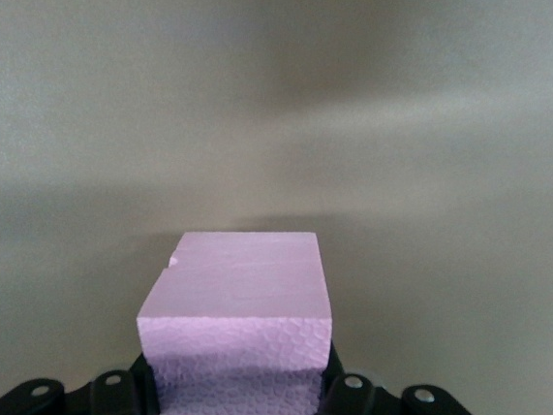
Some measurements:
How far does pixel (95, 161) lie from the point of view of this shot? 7.9 in, roughly.
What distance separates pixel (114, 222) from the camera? The camera is 8.2 in from pixel (114, 222).
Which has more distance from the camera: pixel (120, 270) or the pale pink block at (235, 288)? Pixel (120, 270), I'd say.
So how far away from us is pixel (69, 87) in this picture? 7.5 in.
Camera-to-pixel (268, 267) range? It's roughly 5.8 in from the lens.
